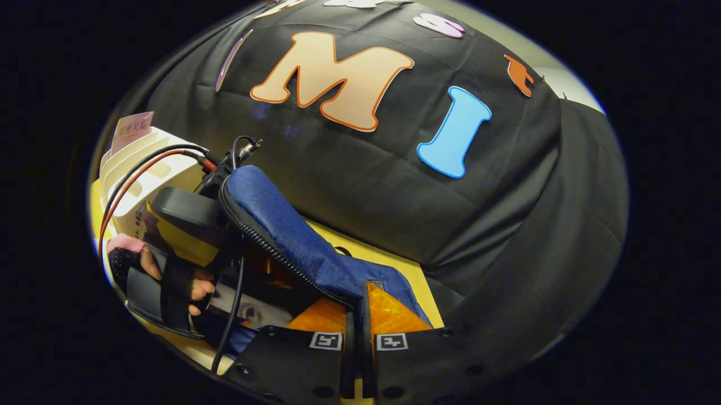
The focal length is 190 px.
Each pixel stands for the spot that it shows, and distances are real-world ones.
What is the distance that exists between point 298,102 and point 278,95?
0.07m

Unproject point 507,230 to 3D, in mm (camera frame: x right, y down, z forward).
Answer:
(567, 103, 531)

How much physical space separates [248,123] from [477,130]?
2.214ft

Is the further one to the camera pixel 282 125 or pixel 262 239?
pixel 282 125

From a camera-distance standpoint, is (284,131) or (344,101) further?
(284,131)

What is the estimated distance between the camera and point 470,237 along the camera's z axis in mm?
547

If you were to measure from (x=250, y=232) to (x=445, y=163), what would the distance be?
0.49m

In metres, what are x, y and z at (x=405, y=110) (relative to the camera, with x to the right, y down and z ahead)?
(0.108, -0.279, 0.386)

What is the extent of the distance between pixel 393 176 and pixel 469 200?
260 mm

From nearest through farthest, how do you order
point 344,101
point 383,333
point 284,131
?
point 383,333 < point 344,101 < point 284,131

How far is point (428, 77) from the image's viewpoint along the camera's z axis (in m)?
0.33

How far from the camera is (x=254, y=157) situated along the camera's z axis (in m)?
0.46

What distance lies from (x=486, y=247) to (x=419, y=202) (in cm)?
37.1

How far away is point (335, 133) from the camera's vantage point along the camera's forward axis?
42.1 cm

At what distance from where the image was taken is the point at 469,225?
529mm

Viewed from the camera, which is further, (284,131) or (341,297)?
(284,131)

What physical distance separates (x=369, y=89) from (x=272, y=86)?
267 millimetres

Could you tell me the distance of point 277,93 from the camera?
35.4 cm

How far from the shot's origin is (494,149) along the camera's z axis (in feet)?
1.37

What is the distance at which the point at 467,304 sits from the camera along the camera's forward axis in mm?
600

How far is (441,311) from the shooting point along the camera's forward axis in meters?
0.65

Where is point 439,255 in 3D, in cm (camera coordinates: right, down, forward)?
(27.6, 19.4, 58.9)

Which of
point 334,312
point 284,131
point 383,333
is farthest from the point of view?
point 284,131
